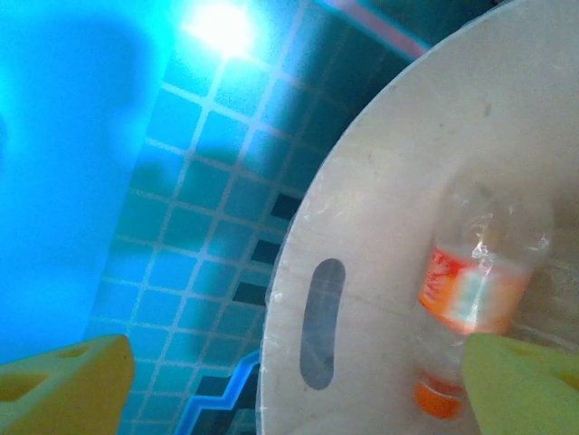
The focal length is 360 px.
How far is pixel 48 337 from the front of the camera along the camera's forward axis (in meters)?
0.274

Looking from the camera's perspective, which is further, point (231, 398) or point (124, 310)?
point (231, 398)

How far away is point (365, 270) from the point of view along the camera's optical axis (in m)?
0.259

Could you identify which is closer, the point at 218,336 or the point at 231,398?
the point at 218,336

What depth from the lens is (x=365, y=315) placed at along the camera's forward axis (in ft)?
0.860

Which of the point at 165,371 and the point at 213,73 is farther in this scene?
the point at 165,371

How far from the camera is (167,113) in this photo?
23.3 centimetres

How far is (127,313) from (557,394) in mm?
291

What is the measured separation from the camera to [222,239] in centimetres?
28.4

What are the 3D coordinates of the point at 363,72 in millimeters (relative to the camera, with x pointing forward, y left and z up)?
(261, -54, 109)

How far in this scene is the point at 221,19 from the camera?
219 millimetres

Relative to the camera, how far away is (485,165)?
0.222 metres

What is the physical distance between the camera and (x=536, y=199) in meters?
0.237

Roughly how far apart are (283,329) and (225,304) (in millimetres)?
92

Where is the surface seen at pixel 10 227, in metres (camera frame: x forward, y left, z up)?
(0.233, 0.186, -0.004)

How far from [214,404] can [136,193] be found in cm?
23.5

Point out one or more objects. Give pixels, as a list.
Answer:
- orange bottle [470, 290]

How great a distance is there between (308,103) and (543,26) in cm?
14.3
